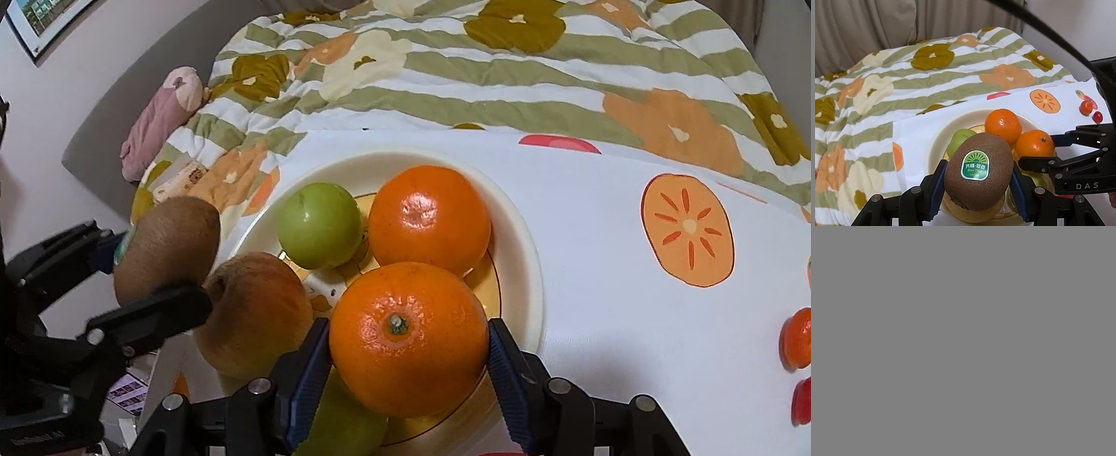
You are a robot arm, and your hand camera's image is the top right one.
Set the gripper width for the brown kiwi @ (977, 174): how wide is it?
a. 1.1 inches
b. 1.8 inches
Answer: b.
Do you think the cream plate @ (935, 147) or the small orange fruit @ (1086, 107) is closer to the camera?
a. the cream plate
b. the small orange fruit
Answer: a.
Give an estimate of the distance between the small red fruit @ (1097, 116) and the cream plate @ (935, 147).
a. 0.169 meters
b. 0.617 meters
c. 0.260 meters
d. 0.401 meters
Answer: d.
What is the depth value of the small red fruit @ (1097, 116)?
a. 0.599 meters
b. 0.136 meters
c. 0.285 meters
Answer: c.
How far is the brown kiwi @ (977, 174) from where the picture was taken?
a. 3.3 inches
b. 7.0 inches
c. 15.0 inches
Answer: a.
